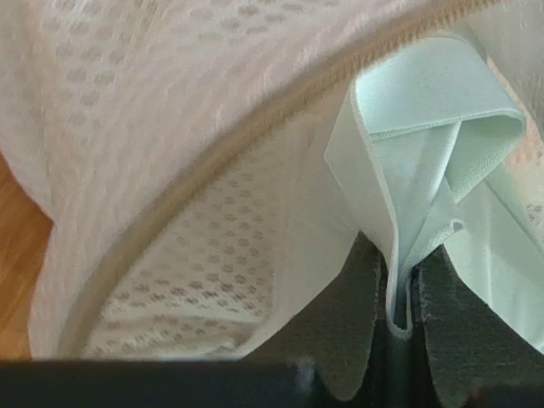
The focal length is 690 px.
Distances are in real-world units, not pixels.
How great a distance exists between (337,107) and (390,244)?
0.025 metres

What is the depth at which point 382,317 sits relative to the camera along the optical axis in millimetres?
93

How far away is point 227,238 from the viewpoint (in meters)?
0.143

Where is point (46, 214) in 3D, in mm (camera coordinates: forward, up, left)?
(189, -2, 56)

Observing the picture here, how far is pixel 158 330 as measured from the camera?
155 millimetres

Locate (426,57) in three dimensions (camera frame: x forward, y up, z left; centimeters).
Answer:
(11.4, 2.5, -2.6)

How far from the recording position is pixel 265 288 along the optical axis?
0.488ft

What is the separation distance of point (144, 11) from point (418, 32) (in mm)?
63

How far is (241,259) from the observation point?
0.477ft

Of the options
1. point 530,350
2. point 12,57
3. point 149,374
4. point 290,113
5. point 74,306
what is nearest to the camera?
point 149,374

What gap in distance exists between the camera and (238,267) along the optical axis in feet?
0.481

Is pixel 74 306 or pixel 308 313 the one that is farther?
pixel 74 306

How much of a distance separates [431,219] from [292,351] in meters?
0.038

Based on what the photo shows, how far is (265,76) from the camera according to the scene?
0.099m

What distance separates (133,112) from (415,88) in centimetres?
4.6

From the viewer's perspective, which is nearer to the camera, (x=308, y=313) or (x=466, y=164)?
(x=308, y=313)

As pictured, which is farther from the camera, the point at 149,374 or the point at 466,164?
the point at 466,164

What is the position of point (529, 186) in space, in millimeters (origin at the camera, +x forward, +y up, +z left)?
(152, 4, -60)

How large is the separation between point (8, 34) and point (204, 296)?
0.217ft

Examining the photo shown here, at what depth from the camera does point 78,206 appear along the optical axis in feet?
0.398

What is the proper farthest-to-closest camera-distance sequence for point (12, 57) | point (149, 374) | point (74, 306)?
point (12, 57) > point (74, 306) > point (149, 374)

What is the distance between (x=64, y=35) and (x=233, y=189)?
0.142 ft

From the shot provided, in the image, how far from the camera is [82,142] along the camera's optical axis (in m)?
0.138
